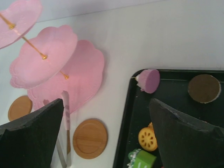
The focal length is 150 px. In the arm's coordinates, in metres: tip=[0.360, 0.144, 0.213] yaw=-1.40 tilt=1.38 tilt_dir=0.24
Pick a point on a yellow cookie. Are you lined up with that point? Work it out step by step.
Yellow cookie: pixel (147, 139)
Going straight down, the gripper lands at: (139, 133)
Gap right in the picture ~ 0.017 m
Gap up in the picture ~ -0.013 m
Picture right, in the arm's axes = (cos(yaw), sin(yaw)) = (cos(-1.40), sin(-1.40)) = (0.170, -0.985)
Picture up, in the arm's axes = (-sin(yaw), cos(yaw)) = (0.985, 0.170)
Move = gap right * picture right + gap up * picture up = 0.017 * (0.170, -0.985) + (-0.013) * (0.985, 0.170) = (-0.010, -0.019) m
New position = tip + move = (0.360, 0.144) + (-0.010, -0.019) = (0.350, 0.125) m
Distance to move = sqrt((-0.010)**2 + (-0.019)**2) = 0.021 m
Lined up (within 0.02 m)? 0.021 >= 0.02, so no
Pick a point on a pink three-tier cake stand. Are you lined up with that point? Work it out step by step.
Pink three-tier cake stand: pixel (58, 64)
Going straight down, the gripper lands at: (139, 133)
Gap right in the picture ~ -0.157 m
Gap up in the picture ~ 0.146 m
Picture right, in the arm's axes = (cos(yaw), sin(yaw)) = (cos(-1.40), sin(-1.40)) = (0.170, -0.985)
Picture up, in the arm's axes = (-sin(yaw), cos(yaw)) = (0.985, 0.170)
Move = gap right * picture right + gap up * picture up = -0.157 * (0.170, -0.985) + 0.146 * (0.985, 0.170) = (0.117, 0.179) m
New position = tip + move = (0.360, 0.144) + (0.117, 0.179) = (0.477, 0.323) m
Distance to move = sqrt(0.117**2 + 0.179**2) = 0.214 m
Lined up (within 0.02 m)? 0.214 >= 0.02, so no
